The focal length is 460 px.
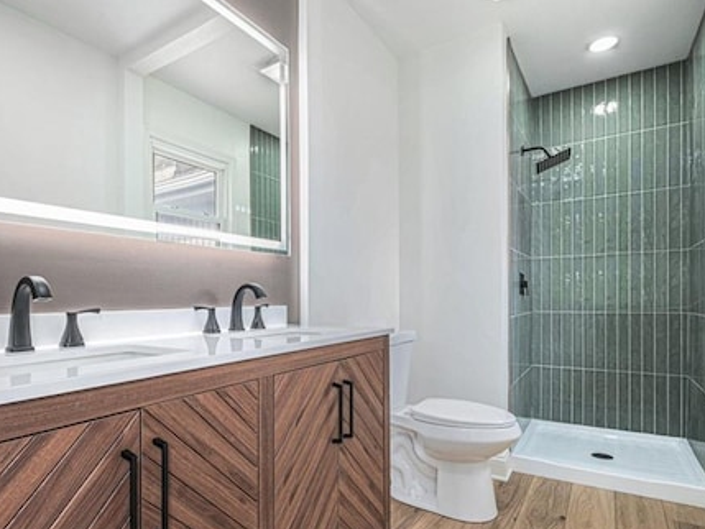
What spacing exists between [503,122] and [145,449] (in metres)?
2.53

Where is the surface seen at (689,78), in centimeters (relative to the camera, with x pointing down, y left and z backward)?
(-115, -210, -313)

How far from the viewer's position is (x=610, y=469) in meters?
2.49

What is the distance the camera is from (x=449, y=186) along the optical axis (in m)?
2.82

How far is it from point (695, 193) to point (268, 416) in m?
3.04

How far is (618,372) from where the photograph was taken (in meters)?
3.27

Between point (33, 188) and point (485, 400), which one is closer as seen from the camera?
point (33, 188)

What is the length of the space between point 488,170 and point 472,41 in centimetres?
76

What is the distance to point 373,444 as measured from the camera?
1449mm

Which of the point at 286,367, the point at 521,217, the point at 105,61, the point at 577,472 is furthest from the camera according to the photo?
the point at 521,217

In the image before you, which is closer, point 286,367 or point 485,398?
point 286,367

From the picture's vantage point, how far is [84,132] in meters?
1.27

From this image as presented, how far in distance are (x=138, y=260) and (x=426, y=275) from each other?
1.84 meters

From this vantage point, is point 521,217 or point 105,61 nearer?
point 105,61

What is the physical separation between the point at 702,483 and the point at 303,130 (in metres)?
2.55

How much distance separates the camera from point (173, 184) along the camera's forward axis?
1.52 meters

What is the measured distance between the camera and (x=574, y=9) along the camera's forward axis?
2.59m

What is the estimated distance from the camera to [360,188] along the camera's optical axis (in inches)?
97.5

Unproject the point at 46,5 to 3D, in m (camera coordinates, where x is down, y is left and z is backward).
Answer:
(-0.69, 0.82, -1.22)

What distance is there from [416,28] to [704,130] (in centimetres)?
164

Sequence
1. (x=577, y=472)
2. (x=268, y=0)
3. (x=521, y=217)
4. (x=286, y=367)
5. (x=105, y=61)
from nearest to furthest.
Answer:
(x=286, y=367) < (x=105, y=61) < (x=268, y=0) < (x=577, y=472) < (x=521, y=217)

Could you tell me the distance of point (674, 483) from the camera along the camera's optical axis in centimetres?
227

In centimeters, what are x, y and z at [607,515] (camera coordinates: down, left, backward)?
(115, -116, -210)
